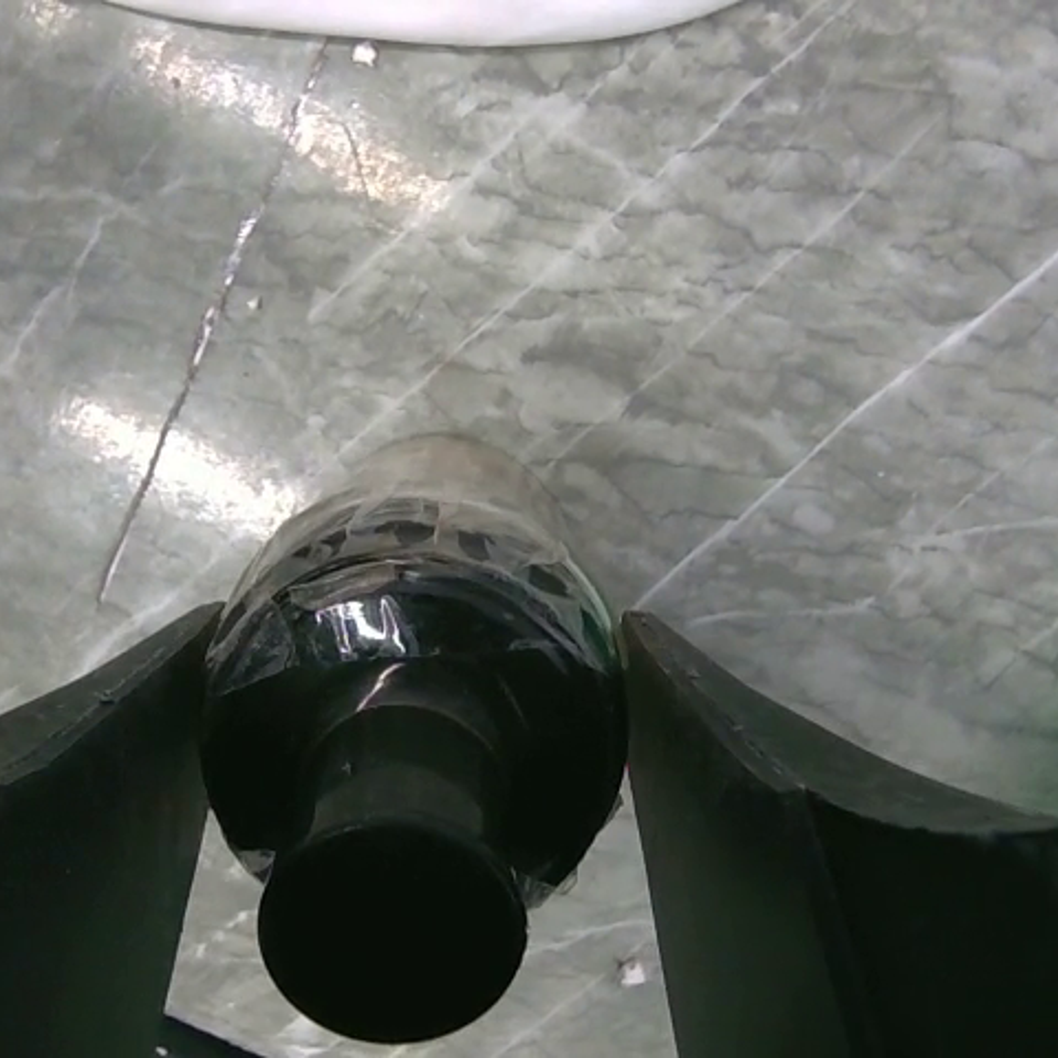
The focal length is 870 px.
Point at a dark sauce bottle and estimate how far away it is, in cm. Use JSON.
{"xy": [415, 728], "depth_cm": 9.0}
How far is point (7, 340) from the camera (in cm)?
21.0
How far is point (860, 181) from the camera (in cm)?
19.6
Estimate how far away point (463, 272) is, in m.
0.20
